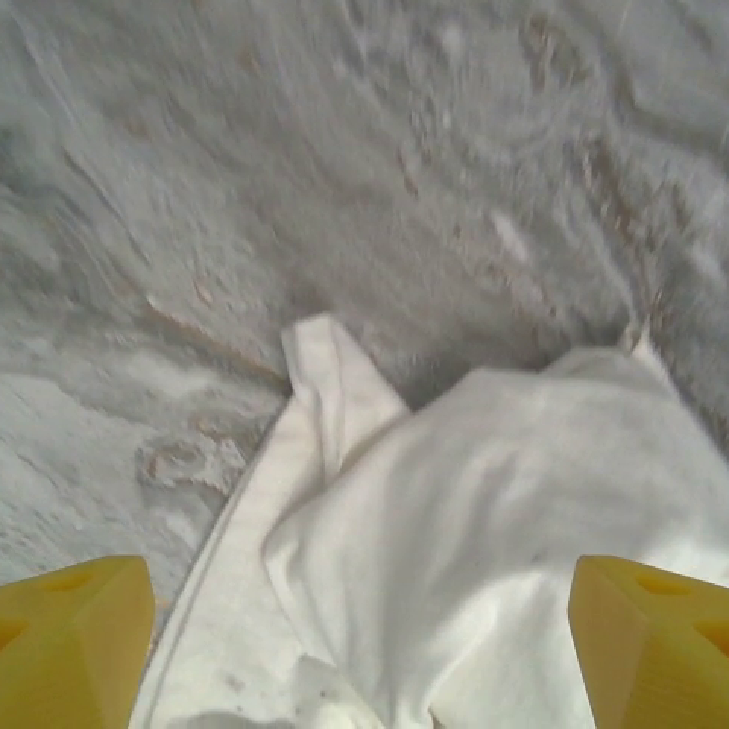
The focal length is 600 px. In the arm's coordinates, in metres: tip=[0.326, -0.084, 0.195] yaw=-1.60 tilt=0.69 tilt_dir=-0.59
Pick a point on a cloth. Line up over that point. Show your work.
Cloth: pixel (380, 583)
Where the gripper would land: (196, 494)
Offset right in the picture ≈ 0.070 m
Offset up in the picture ≈ -0.036 m
Picture right, in the arm's axes = (cos(yaw), sin(yaw)) = (cos(-1.60), sin(-1.60)) = (-0.029, -1.000)
Picture up, in the arm's axes = (-sin(yaw), cos(yaw)) = (1.000, -0.029)
Move = offset right × picture right + offset up × picture up = 0.070 × (-0.029, -1.000) + (-0.036) × (1.000, -0.029) = (-0.038, -0.069) m
Target = tip + move = (0.326, -0.084) + (-0.038, -0.069) = (0.288, -0.153) m
Distance to move = √((-0.038)² + (-0.069)²) = 0.079 m
Lined up before the move (within 0.02 m)? 0.079 ≥ 0.02, so no
